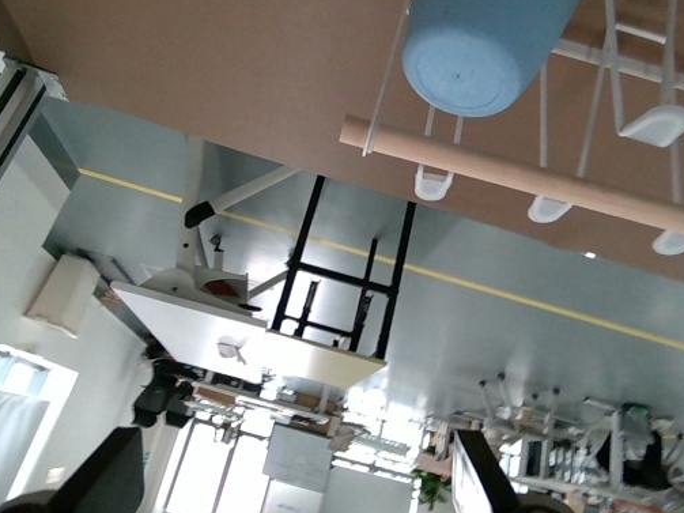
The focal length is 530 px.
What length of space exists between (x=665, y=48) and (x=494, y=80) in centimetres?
11.9

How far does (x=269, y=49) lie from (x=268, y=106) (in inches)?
3.29

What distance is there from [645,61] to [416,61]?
24.9 centimetres

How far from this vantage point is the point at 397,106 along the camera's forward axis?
48.7cm

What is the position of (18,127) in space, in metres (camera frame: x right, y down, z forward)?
(-0.369, -0.147, 0.587)

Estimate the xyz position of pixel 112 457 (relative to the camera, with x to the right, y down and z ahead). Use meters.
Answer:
(-0.057, 0.050, 0.132)

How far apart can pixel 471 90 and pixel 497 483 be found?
0.525 feet

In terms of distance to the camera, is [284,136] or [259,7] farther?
[284,136]

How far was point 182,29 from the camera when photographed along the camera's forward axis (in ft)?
1.51

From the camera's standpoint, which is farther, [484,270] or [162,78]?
[484,270]

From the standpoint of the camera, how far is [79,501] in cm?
11.5

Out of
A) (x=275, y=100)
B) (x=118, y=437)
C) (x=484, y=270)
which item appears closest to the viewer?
(x=118, y=437)

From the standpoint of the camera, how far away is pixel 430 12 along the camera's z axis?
0.670 feet

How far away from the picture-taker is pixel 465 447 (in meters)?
0.14

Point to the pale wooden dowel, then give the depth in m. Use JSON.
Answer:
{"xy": [547, 177], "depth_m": 0.252}

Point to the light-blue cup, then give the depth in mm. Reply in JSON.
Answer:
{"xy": [507, 3], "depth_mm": 196}

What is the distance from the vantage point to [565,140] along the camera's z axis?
47.4cm

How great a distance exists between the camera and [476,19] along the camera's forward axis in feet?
0.64

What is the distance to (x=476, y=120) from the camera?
1.583 feet
